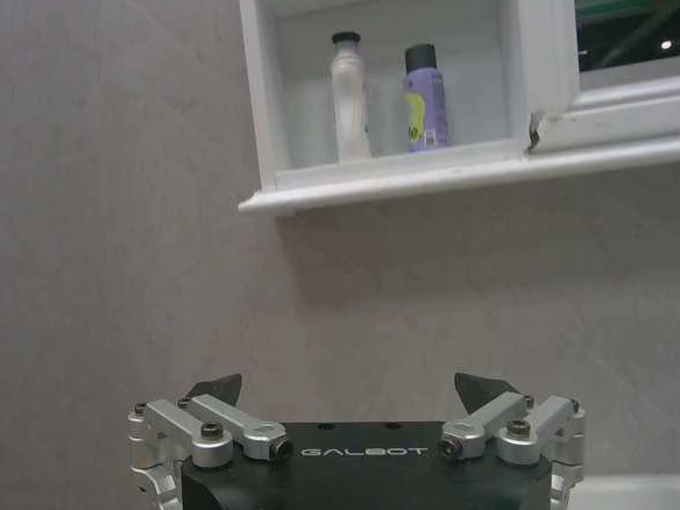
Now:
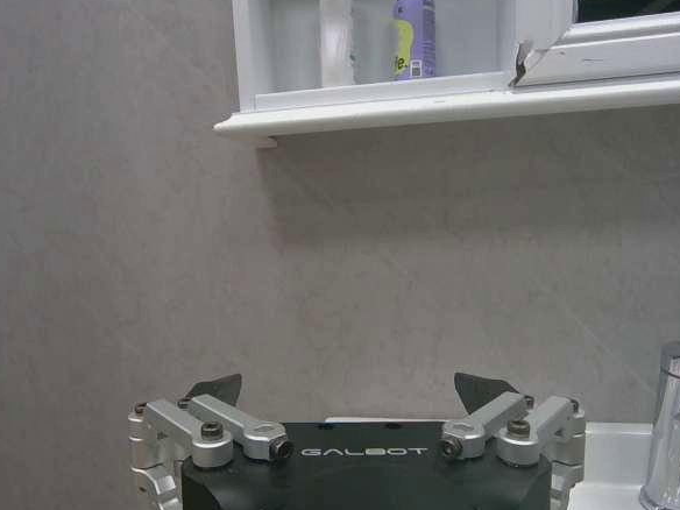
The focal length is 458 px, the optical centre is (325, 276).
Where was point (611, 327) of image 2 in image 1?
[645, 377]
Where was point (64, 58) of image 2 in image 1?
[87, 142]
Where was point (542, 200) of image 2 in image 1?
[562, 254]
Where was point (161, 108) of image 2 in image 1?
[181, 184]
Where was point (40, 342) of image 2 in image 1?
[66, 417]
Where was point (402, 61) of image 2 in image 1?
[415, 131]
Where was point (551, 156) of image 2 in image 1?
[568, 210]
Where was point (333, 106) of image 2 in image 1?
[352, 180]
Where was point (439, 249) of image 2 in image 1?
[463, 307]
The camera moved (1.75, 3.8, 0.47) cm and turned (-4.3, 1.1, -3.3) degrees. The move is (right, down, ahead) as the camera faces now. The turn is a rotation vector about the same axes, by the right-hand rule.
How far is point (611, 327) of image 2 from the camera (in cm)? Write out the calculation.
In image 1: (645, 377)
Lens distortion: small
Without the rotation = (645, 377) rotated by (4.3, -1.1, 3.3) degrees = (622, 358)
Disparity in y = 358 - 327 = 31 px
Pixels from centre = 358 - 276 = 82 px
Depth = (focal length * move down - pixels from centre * move ahead) / disparity = (458 * 3.8 - 82 * 0.47) / 31 = (1740.4 - 38.54) / 31 = 1701.86 / 31 = 54.9 cm
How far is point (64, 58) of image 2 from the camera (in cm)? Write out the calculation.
In image 1: (87, 142)
Lens distortion: small
Without the rotation = (87, 142) rotated by (4.3, -1.1, 3.3) degrees = (79, 88)
Disparity in y = 88 - 58 = 30 px
Pixels from centre = 88 - 276 = -188 px
Depth = (focal length * move down - pixels from centre * move ahead) / disparity = (458 * 3.8 - (-188) * 0.47) / 30 = (1740.4 - (-88.36)) / 30 = 1828.76 / 30 = 61.0 cm
